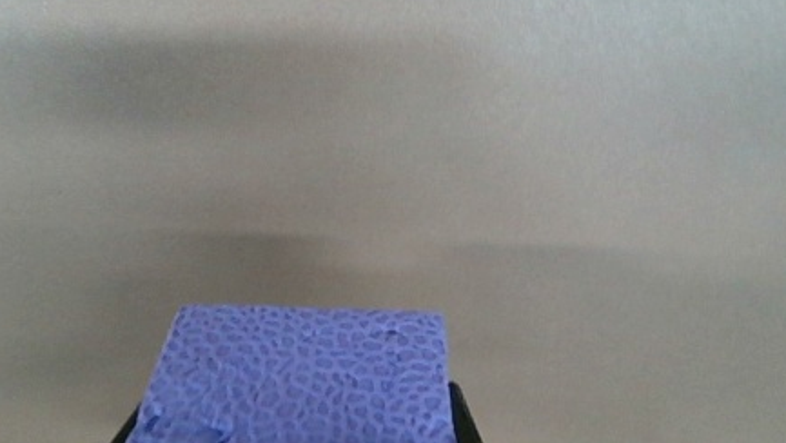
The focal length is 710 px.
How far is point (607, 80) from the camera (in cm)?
22.9
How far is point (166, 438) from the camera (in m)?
0.122
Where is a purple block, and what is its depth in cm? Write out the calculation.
Location: (280, 413)
Opposite edges: (141, 409), (451, 419)
Size in the image = sqrt((451 - 141)^2 + (419 - 409)^2) = 310 px
Physical size: about 5.7 cm
Distance from the camera = focal length * physical size / size in the image = 710 * 5.7 / 310 = 13.1 cm
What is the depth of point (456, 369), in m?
0.252
